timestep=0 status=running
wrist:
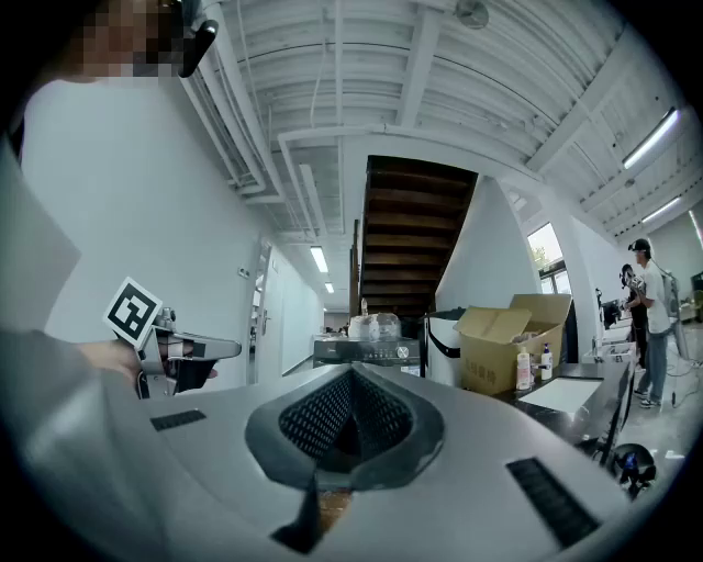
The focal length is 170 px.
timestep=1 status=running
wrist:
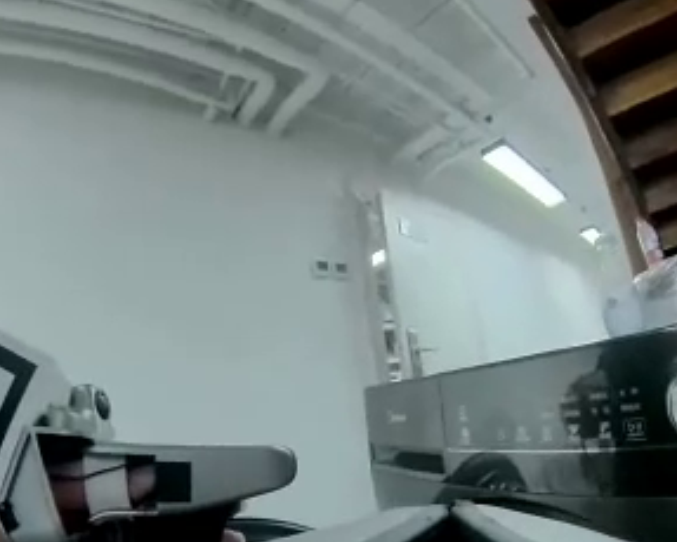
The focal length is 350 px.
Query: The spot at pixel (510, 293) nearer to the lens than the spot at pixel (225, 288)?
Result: no
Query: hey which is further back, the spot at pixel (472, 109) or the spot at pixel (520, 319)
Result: spot at pixel (520, 319)
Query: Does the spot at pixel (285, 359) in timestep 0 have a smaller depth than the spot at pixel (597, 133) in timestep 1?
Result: no
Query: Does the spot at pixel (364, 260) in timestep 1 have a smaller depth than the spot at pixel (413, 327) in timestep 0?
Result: yes
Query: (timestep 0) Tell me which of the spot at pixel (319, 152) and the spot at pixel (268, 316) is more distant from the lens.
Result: spot at pixel (268, 316)
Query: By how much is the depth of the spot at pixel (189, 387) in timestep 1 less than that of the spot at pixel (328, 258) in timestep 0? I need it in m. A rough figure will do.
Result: 2.1
